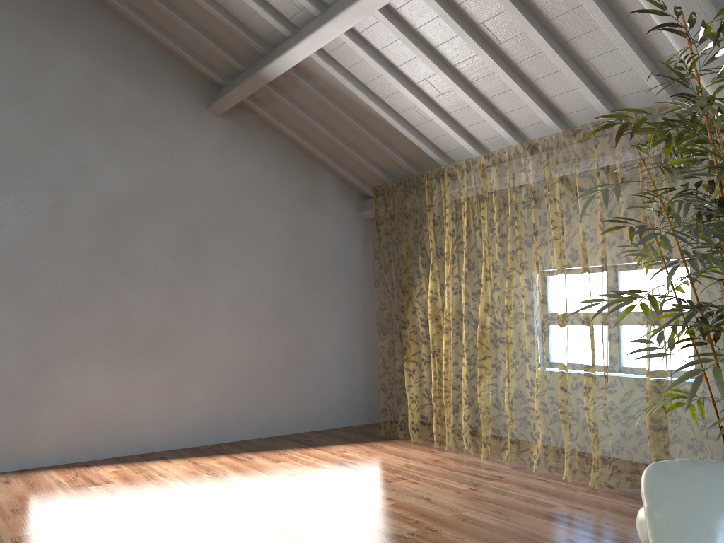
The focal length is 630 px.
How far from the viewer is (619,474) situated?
11238 mm

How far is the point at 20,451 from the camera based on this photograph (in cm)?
502

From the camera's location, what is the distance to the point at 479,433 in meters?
14.4

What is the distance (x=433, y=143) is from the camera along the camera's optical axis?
5.75 m

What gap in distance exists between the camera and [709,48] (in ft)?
9.09

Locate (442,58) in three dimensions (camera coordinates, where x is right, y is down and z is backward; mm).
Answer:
(599, -1591, -4681)

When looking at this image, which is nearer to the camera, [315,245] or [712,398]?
[712,398]

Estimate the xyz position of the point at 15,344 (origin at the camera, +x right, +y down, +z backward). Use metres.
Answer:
(-2.79, 0.59, -5.05)

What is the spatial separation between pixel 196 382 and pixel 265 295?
110 centimetres

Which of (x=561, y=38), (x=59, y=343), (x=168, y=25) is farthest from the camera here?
(x=168, y=25)

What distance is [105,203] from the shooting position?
5533 millimetres

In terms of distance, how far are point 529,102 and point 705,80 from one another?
154 cm

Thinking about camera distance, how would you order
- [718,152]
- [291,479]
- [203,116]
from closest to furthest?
[718,152], [291,479], [203,116]

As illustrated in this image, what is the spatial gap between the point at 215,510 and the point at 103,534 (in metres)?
0.66

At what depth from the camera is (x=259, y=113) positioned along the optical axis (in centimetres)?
626

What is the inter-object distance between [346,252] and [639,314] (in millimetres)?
6986

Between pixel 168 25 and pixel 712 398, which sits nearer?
pixel 712 398

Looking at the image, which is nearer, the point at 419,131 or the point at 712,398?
the point at 712,398

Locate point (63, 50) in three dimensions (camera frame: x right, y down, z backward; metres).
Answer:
(-2.57, -1.91, -5.42)

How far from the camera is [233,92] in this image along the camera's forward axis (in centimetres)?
569

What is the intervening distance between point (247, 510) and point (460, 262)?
11.9 meters

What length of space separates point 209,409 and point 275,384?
725 mm

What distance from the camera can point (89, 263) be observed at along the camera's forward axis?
5.42 m
